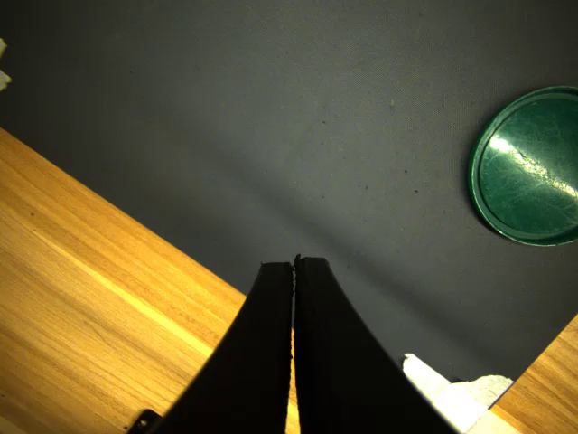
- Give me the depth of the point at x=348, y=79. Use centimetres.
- 30.6 centimeters
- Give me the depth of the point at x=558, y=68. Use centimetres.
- 30.5 centimeters
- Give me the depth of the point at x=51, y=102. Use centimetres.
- 30.6 centimeters
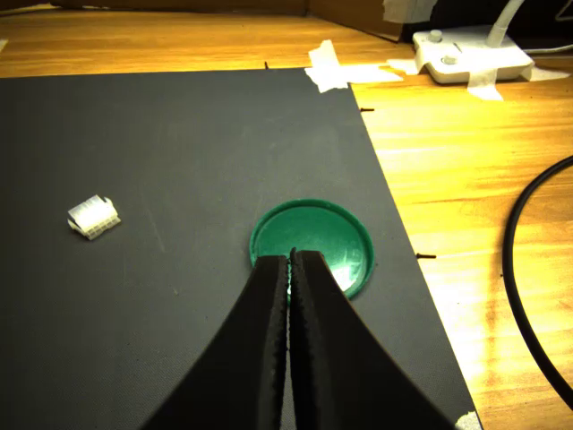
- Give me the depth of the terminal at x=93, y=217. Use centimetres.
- 33.4 centimeters
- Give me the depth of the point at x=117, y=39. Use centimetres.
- 50.7 centimeters
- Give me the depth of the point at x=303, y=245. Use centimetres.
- 33.0 centimeters
